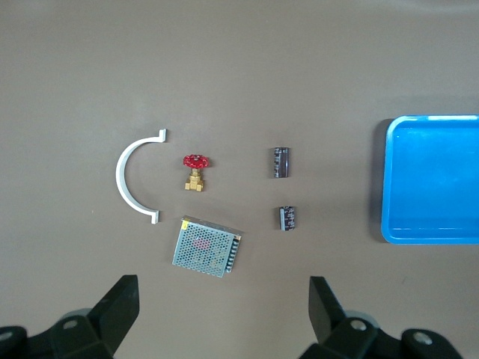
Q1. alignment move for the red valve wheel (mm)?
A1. 83 mm to the left and 68 mm up

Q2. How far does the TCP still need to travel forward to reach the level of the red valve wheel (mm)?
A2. 428 mm

